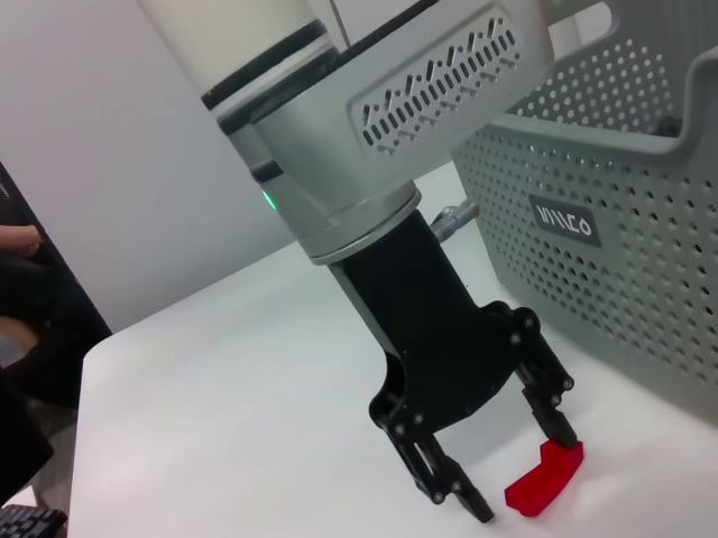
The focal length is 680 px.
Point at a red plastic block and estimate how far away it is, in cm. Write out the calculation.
Location: (530, 495)
Endpoints: (517, 510), (567, 449)
Apparent size = sqrt((567 - 517)^2 + (510 - 449)^2) = 79 px
Real size: about 4.1 cm
Distance = focal length * real size / apparent size = 680 * 4.1 / 79 = 35.3 cm
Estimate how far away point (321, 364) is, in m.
0.52
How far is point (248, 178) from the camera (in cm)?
79.1
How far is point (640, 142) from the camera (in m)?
0.26
